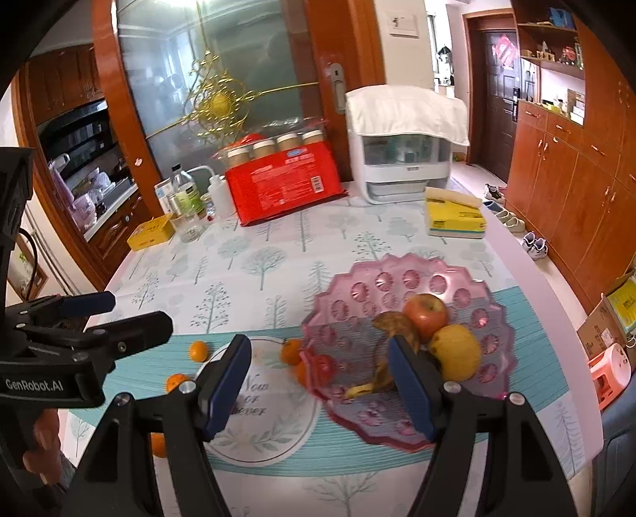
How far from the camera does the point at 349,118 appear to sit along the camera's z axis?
48.4 cm

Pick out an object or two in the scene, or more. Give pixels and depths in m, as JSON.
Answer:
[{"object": "pink scalloped plate", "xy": [397, 278], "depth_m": 0.362}, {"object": "yellow fruit", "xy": [457, 350], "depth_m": 0.231}, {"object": "apple", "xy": [426, 312], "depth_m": 0.292}, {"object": "browned banana", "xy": [397, 326], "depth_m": 0.272}]

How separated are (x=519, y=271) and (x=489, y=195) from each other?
2.070 m

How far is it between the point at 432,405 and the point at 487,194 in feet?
8.327

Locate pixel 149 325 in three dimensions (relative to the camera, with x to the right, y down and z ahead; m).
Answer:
(-0.092, 0.028, 0.106)

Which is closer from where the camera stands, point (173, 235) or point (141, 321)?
point (141, 321)

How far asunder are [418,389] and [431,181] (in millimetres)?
613

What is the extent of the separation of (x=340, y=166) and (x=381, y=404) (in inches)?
25.89

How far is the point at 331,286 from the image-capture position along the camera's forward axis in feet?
1.118

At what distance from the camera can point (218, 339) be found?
15.03 inches

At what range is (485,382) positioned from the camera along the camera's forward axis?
0.221 meters

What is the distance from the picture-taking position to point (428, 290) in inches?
13.76

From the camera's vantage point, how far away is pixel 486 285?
29.0cm

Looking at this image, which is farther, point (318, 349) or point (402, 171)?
point (402, 171)

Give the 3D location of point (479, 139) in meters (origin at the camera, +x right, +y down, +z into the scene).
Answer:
(2.113, -1.762, 2.313)

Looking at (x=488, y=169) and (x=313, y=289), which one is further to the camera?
(x=488, y=169)

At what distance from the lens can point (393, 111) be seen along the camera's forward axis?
1.390 ft

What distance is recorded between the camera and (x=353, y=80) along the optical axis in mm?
519
